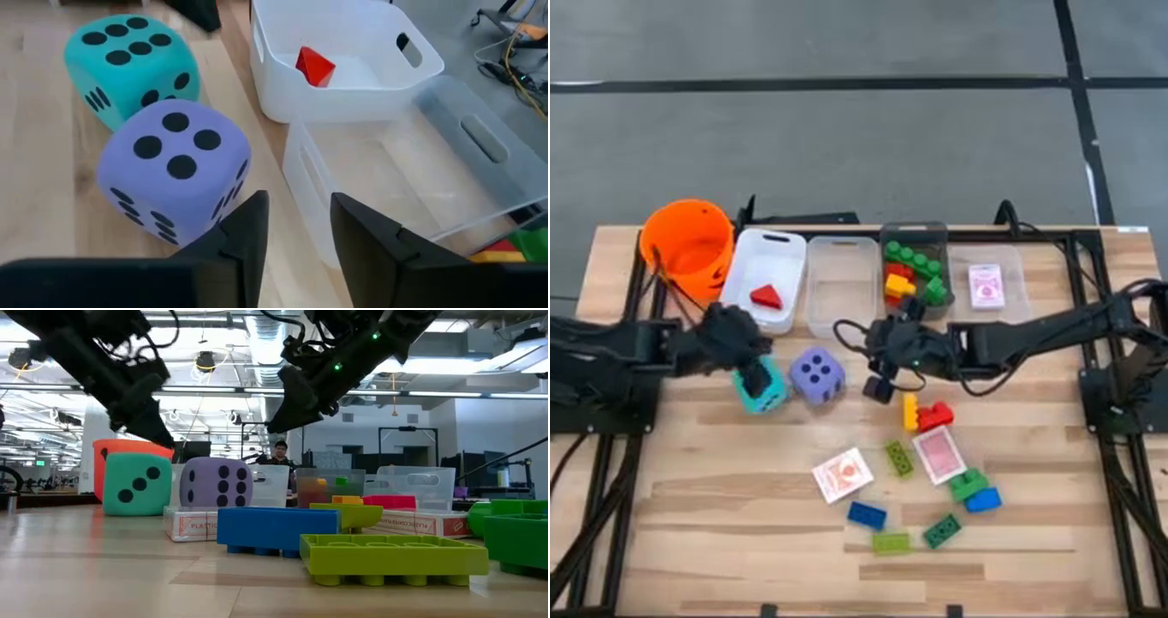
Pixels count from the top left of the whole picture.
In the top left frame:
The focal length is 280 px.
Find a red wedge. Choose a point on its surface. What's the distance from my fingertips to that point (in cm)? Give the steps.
Where the fingertips would meet: at (301, 202), depth ~ 10.9 cm
Red wedge: at (314, 65), depth ~ 32.1 cm
Forward = object depth - fingertip depth = 32.1 - 10.9 = 21.2 cm
Right of the fingertips ~ 3.6 cm
Down from the fingertips ~ -12.1 cm
Straight-line distance = sqrt(forward**2 + right**2 + down**2) = sqrt(21.2**2 + 3.6**2 + (-12.1)**2) = 24.7 cm
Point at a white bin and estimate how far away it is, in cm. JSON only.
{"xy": [343, 94], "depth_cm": 27.9}
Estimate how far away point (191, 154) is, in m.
0.17
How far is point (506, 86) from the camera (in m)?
2.18
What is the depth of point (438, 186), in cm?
30.4
